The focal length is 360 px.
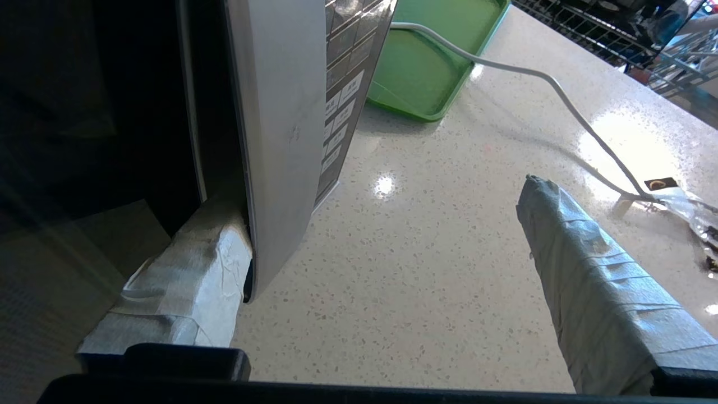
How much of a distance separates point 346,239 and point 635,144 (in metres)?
0.420

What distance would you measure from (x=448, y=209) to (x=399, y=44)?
0.202 m

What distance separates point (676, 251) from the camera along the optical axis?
1.313 ft

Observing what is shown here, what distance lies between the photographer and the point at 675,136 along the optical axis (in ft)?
1.658

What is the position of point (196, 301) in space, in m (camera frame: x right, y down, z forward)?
(-0.034, 0.020, 0.073)

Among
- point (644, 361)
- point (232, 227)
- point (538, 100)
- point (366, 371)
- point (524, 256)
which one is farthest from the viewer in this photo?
point (538, 100)

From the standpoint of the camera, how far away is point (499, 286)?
30.8 cm

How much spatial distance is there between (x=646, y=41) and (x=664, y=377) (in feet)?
3.455

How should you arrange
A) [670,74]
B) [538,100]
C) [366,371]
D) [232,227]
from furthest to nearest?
[670,74] → [538,100] → [366,371] → [232,227]

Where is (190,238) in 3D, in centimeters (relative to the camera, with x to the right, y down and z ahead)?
(-4.3, 0.8, 8.8)

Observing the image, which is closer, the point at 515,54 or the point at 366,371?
the point at 366,371

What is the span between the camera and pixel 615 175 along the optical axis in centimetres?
42.8

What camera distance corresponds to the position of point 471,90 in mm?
419

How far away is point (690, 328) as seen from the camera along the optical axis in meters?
0.071

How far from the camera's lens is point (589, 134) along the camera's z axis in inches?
17.66

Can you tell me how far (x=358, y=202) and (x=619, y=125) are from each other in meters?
0.395

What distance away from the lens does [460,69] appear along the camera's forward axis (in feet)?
1.383

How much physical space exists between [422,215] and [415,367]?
12.3 cm

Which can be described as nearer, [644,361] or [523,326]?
[644,361]

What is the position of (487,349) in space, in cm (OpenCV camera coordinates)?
(9.4, 11.1, 27.7)

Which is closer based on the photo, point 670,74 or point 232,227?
point 232,227

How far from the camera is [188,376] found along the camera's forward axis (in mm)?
61

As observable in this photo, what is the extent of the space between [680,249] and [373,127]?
1.211ft
